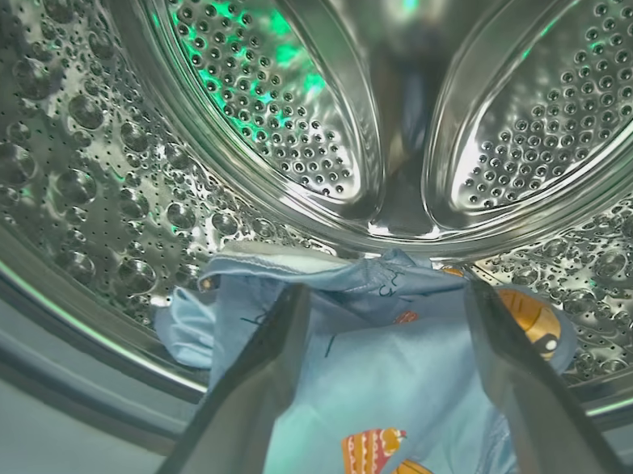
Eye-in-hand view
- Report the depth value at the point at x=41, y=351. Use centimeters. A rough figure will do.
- 16 cm
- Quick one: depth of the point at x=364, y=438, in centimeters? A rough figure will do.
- 12 cm
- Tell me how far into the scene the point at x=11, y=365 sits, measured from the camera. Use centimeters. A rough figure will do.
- 15 cm
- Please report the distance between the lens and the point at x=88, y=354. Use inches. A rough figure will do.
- 7 in
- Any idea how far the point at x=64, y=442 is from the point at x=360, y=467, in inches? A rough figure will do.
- 4 in
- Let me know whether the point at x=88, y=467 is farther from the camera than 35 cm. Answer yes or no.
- no
